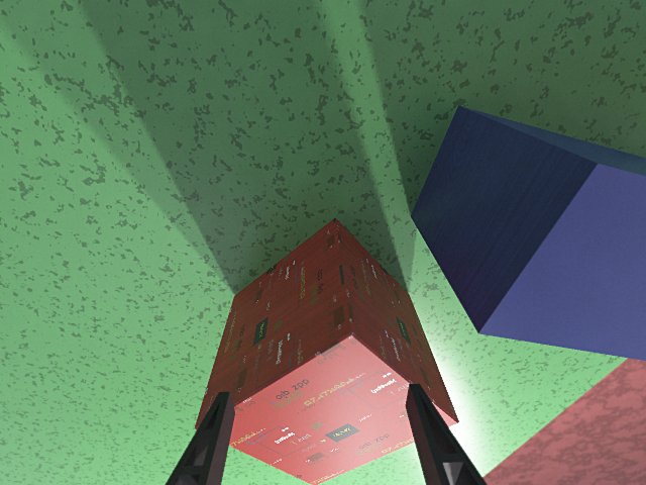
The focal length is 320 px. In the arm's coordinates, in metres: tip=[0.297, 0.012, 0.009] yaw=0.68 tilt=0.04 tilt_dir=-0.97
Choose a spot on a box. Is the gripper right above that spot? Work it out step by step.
Box: at (323, 361)
Where the gripper would land: (319, 377)
Offset right in the image ≈ 0.002 m
Offset up in the image ≈ 0.009 m
Image right, in the arm's axes = (cos(yaw), sin(yaw)) = (cos(0.68), sin(0.68)) = (0.778, 0.629)
Image up, in the arm's axes = (-sin(yaw), cos(yaw)) = (-0.629, 0.778)
Move = offset right × image right + offset up × image up = 0.002 × (0.778, 0.629) + 0.009 × (-0.629, 0.778) = (-0.004, 0.008) m
New position = tip + move = (0.297, 0.012) + (-0.004, 0.008) = (0.293, 0.020) m
Distance to move = √((-0.004)² + 0.008²) = 0.009 m
Lined up (within 0.02 m)? 0.009 < 0.02, so yes
